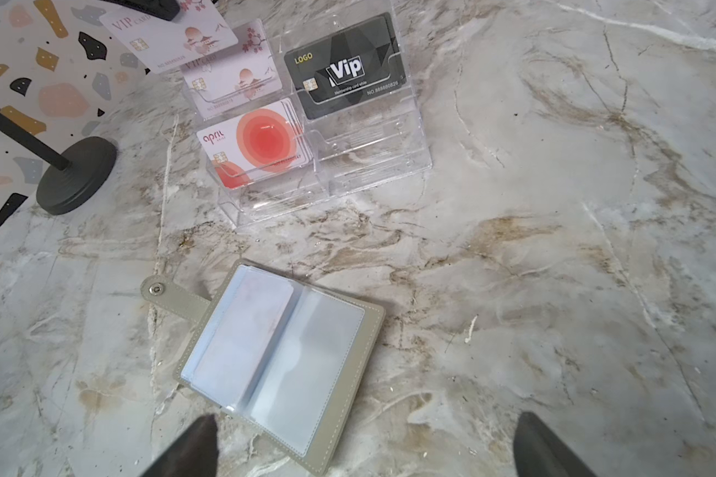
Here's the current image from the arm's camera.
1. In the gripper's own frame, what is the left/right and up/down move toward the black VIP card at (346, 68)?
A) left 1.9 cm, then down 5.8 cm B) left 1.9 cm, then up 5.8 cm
B
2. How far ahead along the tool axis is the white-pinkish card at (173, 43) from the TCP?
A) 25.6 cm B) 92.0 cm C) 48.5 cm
A
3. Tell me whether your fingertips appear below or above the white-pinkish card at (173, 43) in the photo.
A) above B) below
B
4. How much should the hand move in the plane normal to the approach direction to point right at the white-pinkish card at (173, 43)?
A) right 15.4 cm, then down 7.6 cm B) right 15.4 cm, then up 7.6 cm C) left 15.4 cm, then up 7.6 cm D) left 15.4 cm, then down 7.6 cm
C
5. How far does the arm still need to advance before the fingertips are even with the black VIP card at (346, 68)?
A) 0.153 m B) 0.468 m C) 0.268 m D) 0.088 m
C
